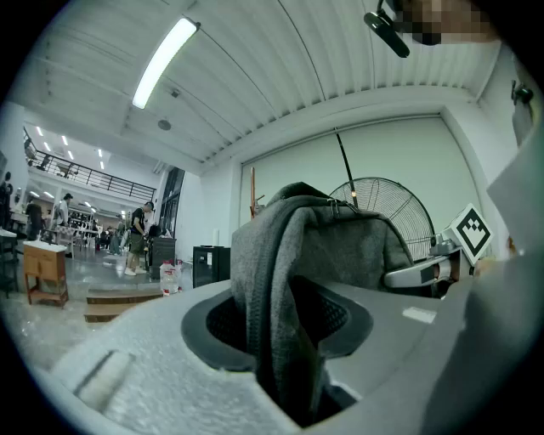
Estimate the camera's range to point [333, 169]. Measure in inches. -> 57.3 inches.
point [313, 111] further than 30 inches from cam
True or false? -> True.
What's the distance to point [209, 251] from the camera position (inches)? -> 40.6 inches.
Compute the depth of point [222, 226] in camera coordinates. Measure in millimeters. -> 2020 millimeters.
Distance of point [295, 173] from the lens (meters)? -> 1.719 meters.
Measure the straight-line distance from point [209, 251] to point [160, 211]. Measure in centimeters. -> 612.0 centimeters.
